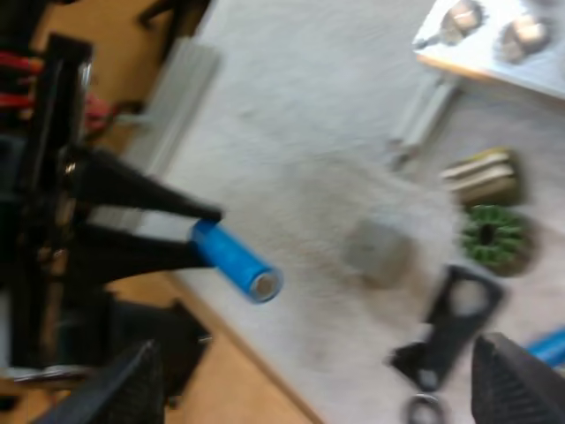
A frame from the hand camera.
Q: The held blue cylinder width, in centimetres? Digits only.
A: 1.5
